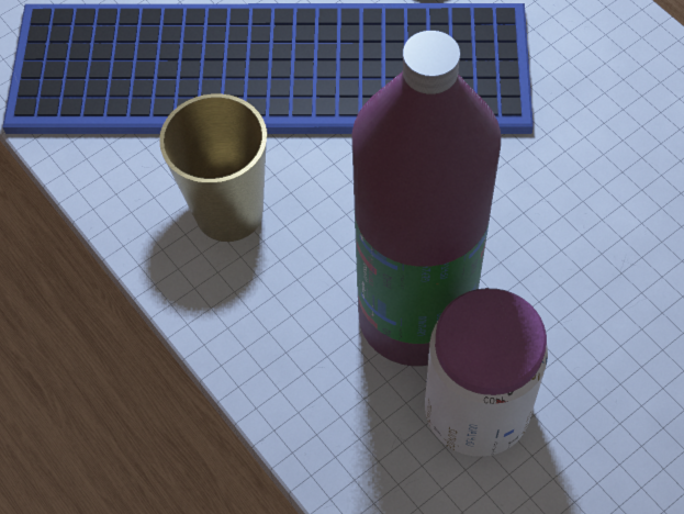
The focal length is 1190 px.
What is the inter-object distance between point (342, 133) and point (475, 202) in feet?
0.986

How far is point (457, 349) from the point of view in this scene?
752mm

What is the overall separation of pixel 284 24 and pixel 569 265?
0.322 meters

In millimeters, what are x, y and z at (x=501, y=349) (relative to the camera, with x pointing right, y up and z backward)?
(101, -59, -751)

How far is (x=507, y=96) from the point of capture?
0.982 metres

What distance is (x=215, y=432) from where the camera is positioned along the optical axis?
5.986ft

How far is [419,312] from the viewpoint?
805 millimetres

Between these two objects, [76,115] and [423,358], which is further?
[76,115]

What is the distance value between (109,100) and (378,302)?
1.049 feet

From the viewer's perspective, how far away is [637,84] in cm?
100.3

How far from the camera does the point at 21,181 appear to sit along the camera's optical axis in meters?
2.056

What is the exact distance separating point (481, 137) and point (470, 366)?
153 mm

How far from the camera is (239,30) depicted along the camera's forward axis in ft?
3.350

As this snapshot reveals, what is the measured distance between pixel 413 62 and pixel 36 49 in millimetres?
491

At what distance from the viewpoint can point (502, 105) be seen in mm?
975

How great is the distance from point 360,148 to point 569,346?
284 millimetres

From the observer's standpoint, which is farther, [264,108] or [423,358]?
[264,108]

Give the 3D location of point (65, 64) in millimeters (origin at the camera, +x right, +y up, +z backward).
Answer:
(-233, 162, -1011)

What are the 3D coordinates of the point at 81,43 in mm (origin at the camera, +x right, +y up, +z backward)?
(-220, 181, -1019)

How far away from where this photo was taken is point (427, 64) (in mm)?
630
